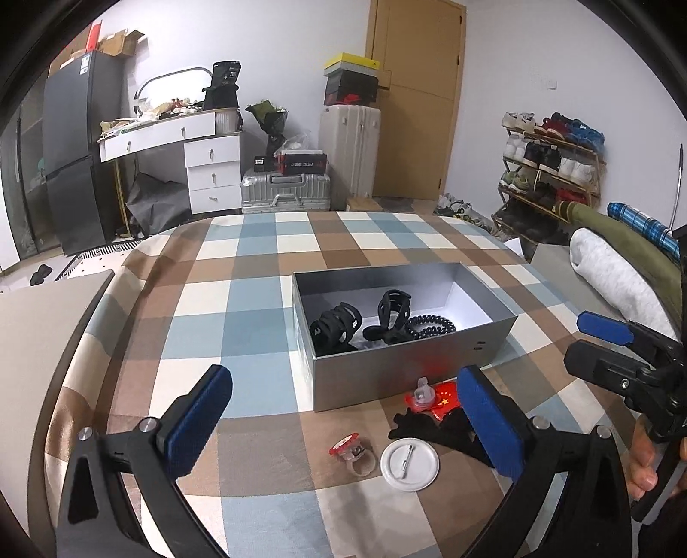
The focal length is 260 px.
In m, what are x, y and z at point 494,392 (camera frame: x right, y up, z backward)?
(0.056, -0.037, -0.082)

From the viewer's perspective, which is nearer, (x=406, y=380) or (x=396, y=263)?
(x=406, y=380)

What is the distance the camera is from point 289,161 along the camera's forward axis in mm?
1216

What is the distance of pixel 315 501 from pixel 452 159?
2.581 meters

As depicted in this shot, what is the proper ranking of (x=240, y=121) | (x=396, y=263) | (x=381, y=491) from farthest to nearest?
(x=240, y=121)
(x=396, y=263)
(x=381, y=491)

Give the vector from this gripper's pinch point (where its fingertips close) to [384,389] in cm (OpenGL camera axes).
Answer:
(3.2, -4.0, -6.4)

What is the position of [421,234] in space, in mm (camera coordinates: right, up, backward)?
(151, 115, -493)

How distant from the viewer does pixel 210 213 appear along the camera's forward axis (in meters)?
1.464

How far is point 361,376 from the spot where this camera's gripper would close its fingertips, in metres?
0.050

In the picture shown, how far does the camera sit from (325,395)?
176 millimetres

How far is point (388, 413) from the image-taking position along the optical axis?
0.191m

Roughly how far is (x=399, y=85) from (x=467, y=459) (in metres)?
2.336

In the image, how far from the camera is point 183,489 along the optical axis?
117mm

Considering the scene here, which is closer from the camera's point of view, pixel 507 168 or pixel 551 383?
pixel 551 383

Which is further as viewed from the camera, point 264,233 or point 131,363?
point 264,233

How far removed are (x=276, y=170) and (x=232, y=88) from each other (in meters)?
0.628

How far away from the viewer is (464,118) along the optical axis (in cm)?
177.9

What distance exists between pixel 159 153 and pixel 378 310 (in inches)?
83.44

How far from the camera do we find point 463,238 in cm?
51.0

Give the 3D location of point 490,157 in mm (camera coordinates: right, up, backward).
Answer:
(1151, 1070, -1643)

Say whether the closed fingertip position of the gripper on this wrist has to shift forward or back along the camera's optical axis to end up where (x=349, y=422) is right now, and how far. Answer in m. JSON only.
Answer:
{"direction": "forward", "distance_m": 0.053}

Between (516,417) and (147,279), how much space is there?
390 mm

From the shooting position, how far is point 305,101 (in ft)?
4.987

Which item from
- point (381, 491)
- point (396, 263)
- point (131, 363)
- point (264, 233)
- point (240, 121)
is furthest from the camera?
point (240, 121)

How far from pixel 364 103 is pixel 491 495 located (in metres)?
1.831

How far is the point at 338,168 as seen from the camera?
1468 mm

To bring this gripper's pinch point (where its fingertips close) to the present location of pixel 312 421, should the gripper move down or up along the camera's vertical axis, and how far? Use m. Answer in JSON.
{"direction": "down", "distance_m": 0.061}
